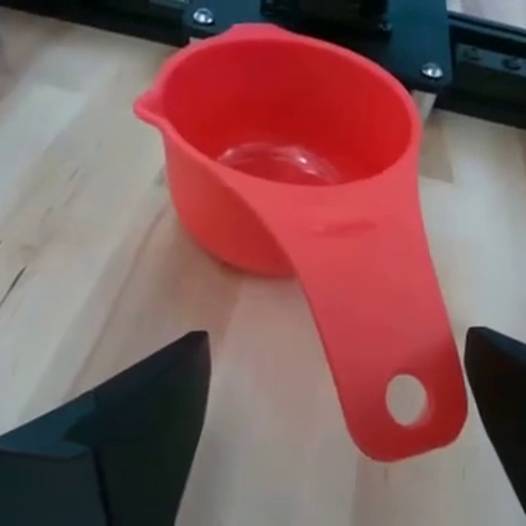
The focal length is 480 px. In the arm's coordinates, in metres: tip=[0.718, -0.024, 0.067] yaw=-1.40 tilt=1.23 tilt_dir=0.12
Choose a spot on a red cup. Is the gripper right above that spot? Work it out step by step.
Red cup: pixel (262, 86)
Going straight down, the gripper lands at: (337, 349)
Offset right in the image ≈ -0.026 m
Offset up in the image ≈ 0.103 m
Image right, in the arm's axes = (cos(yaw), sin(yaw)) = (cos(-1.40), sin(-1.40)) = (0.170, -0.985)
Image up, in the arm's axes = (-sin(yaw), cos(yaw)) = (0.985, 0.170)
Move = offset right × image right + offset up × image up = -0.026 × (0.170, -0.985) + 0.103 × (0.985, 0.170) = (0.097, 0.043) m
Goal = tip + move = (0.718, -0.024) + (0.097, 0.043) = (0.815, 0.019) m
Distance to move = √(0.097² + 0.043²) = 0.106 m
Lined up (within 0.02 m)? 0.106 ≥ 0.02, so no
